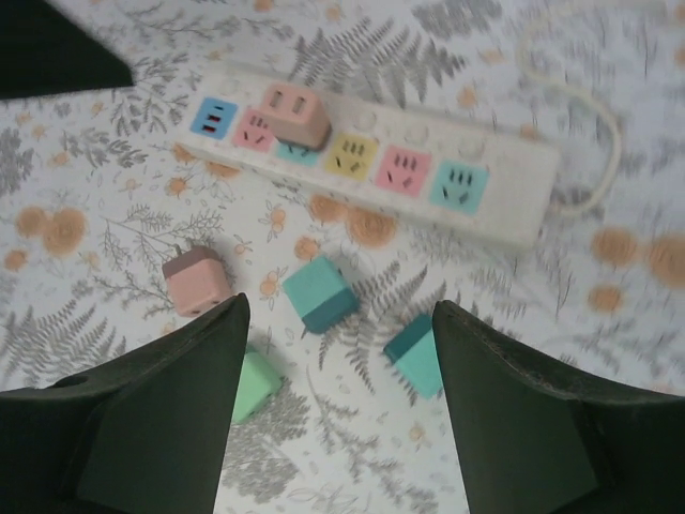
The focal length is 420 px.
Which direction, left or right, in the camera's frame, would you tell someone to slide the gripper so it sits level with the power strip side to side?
right
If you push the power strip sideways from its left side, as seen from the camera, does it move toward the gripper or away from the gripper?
away from the gripper
